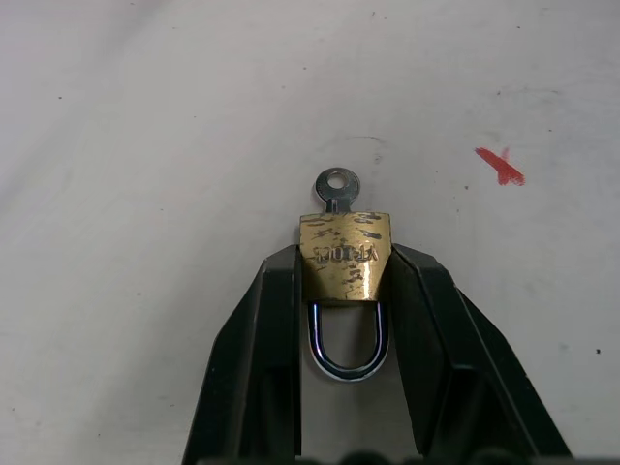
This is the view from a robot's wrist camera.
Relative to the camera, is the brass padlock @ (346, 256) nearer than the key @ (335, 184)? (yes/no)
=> Yes
